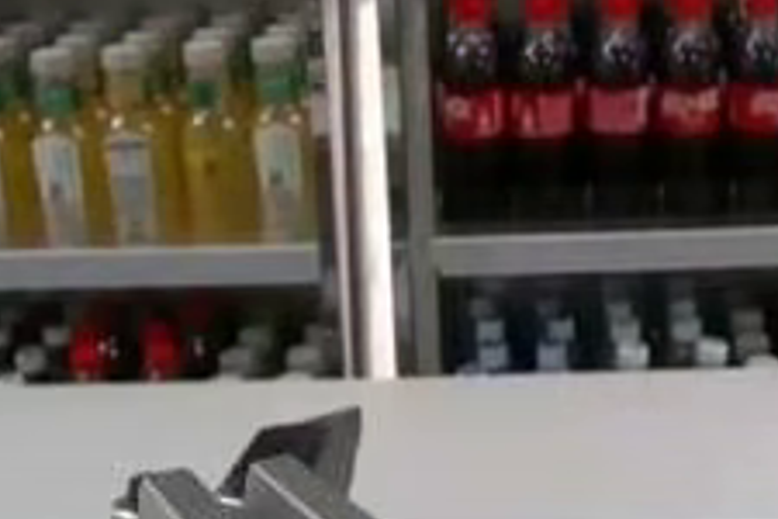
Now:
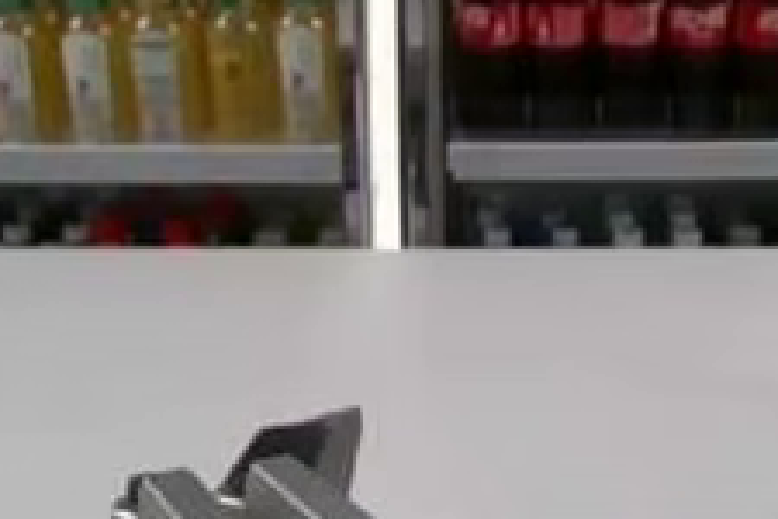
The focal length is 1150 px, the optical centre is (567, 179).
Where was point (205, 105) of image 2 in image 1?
[181, 205]
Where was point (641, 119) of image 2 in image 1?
[633, 208]
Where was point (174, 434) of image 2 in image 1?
out of view
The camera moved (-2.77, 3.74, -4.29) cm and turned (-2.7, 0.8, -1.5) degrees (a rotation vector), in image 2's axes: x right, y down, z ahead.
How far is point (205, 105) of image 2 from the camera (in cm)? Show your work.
In image 1: (181, 205)
Lens distortion: small
Corrected for the turn = (181, 205) rotated by (2.7, -0.8, 1.5) degrees = (163, 140)
Disparity in x = 163 - 205 = -42 px
Pixels from centre = 163 - 567 = -404 px
Depth = (focal length * move right - pixels from centre * move ahead) / disparity = (1150 * (-2.77) - (-404) * (-4.29)) / (-42) = (-3185.5 - 1733.16) / (-42) = -4918.66 / (-42) = 117.1 cm
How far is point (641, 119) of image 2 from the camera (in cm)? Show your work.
In image 1: (633, 208)
Lens distortion: small
Corrected for the turn = (633, 208) rotated by (2.7, -0.8, 1.5) degrees = (617, 155)
Disparity in y = 155 - 119 = 36 px
Pixels from centre = 155 - 179 = -24 px
Depth = (focal length * move down - pixels from centre * move ahead) / disparity = (1150 * 3.74 - (-24) * (-4.29)) / 36 = (4301 - 102.96) / 36 = 4198.04 / 36 = 116.6 cm
